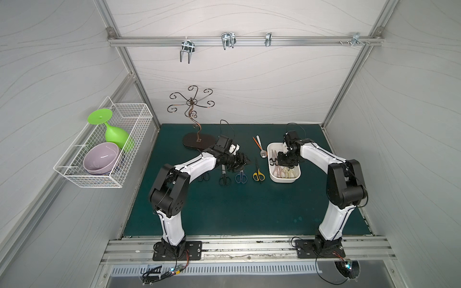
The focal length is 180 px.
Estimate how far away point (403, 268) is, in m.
0.716
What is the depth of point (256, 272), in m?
0.715
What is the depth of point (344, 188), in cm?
51.3
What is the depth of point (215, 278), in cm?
70.1
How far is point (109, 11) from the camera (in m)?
0.742
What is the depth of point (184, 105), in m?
0.887
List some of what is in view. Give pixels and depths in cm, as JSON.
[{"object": "yellow black handled scissors", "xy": [258, 176], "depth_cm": 97.7}, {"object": "black handled steel scissors", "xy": [225, 179], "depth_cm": 96.0}, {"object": "right end metal hook", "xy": [355, 39], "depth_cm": 77.6}, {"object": "horizontal aluminium rail", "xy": [335, 40], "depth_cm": 80.9}, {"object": "metal spoon white handle", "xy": [263, 153], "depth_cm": 108.7}, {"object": "white slotted cable duct", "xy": [116, 269], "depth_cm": 71.6}]
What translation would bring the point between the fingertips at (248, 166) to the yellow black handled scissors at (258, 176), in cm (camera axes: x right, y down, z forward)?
6.3, 6.2, 8.0
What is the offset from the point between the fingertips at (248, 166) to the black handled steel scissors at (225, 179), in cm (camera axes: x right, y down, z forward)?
-12.1, 8.0, 6.3
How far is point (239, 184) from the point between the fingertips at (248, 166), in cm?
12.6
